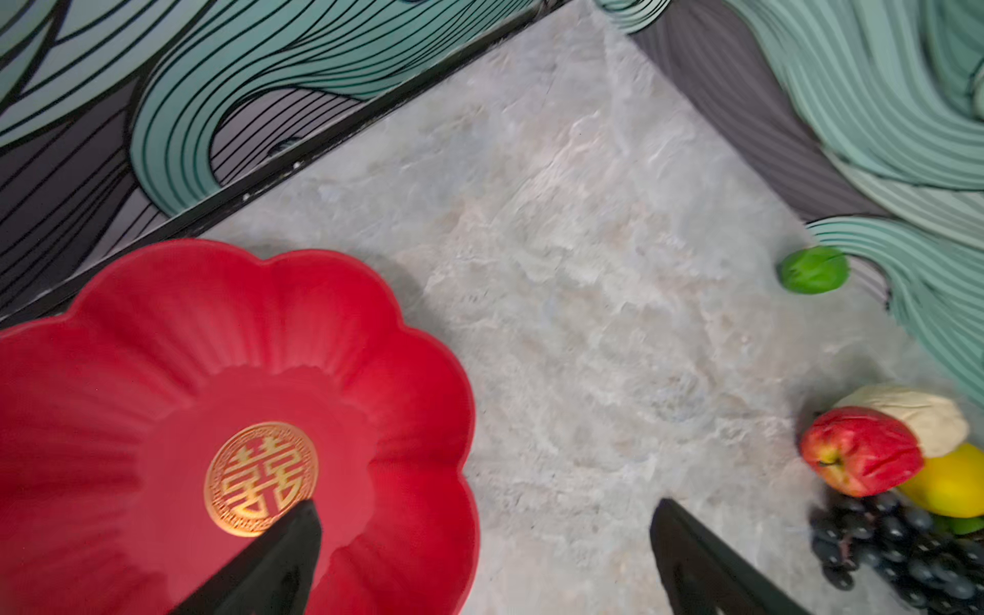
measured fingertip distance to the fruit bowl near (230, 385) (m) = 0.208
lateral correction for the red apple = right
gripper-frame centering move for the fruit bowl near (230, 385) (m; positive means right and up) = -0.164, -0.051
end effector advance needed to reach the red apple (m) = 0.159
